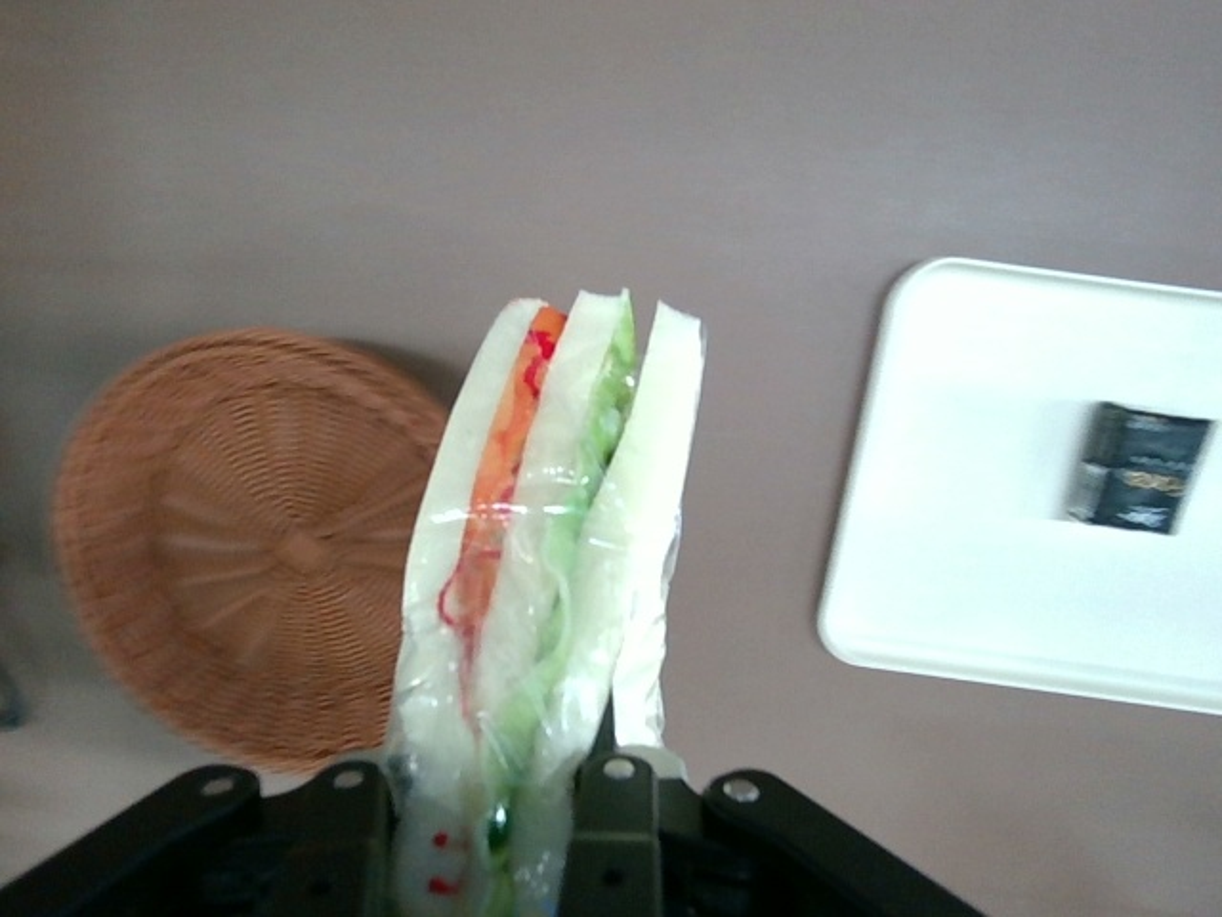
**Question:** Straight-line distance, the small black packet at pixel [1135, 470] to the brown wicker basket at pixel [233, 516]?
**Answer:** 56.5 cm

